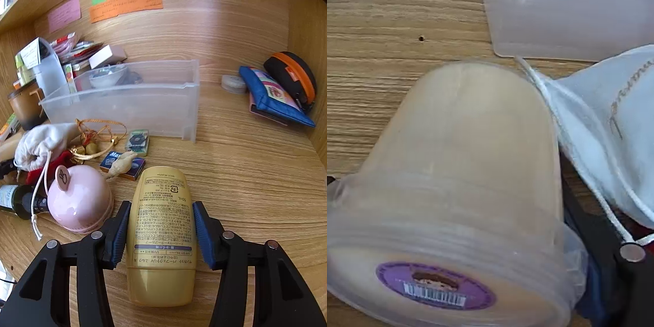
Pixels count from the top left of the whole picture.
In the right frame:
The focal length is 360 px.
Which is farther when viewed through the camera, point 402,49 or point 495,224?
point 402,49

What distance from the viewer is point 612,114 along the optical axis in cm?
11.8

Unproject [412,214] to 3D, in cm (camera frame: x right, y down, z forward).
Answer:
(-1.5, 1.0, 6.8)

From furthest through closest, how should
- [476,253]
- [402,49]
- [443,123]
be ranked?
[402,49] → [443,123] → [476,253]

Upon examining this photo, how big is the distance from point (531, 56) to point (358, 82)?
0.091m

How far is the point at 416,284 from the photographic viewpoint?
0.080m

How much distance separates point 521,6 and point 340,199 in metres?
0.121

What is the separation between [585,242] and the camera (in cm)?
8.8

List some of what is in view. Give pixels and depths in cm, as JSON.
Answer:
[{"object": "translucent plastic tub", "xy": [460, 180], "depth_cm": 7.9}]

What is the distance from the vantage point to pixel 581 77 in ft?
0.455

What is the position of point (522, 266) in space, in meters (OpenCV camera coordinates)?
(0.007, 0.021, 0.070)

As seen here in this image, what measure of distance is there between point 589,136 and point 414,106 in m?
0.060

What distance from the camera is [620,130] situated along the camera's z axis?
0.115 metres

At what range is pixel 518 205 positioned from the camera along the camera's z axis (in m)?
0.075

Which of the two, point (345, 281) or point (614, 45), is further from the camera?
point (614, 45)

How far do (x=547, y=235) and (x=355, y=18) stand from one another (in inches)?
6.35

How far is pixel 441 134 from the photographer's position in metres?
0.089

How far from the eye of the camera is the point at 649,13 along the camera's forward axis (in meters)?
0.162
